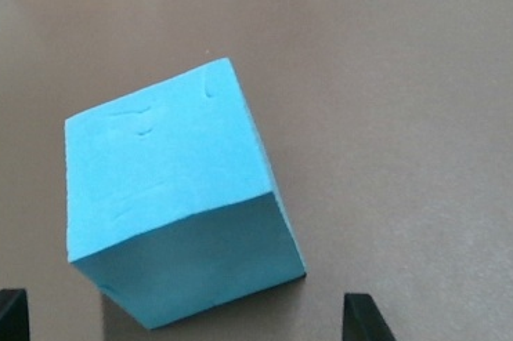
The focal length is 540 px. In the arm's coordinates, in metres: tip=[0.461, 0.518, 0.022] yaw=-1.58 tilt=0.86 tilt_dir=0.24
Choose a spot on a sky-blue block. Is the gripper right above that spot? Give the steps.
Sky-blue block: at (181, 231)
Spot straight below the gripper: (221, 337)
Error right in the image ~ 0.004 m
Error up in the image ~ 0.014 m
Image right, in the arm's axes = (cos(yaw), sin(yaw)) = (cos(-1.58), sin(-1.58)) = (-0.009, -1.000)
Image up, in the arm's axes = (-sin(yaw), cos(yaw)) = (1.000, -0.009)
Move = error right * image right + error up * image up = 0.004 * (-0.009, -1.000) + 0.014 * (1.000, -0.009) = (0.014, -0.004) m
New position = tip + move = (0.461, 0.518) + (0.014, -0.004) = (0.475, 0.514) m
Distance to move = sqrt(0.014**2 + (-0.004)**2) = 0.015 m
Lined up (within 0.02 m)? 0.015 < 0.02, so yes
